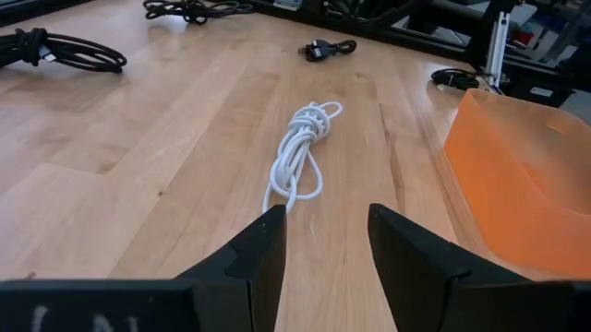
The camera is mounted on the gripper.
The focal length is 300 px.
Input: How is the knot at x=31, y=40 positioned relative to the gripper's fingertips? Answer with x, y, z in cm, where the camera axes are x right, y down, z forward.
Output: (-26.7, -14.4, 17.6)
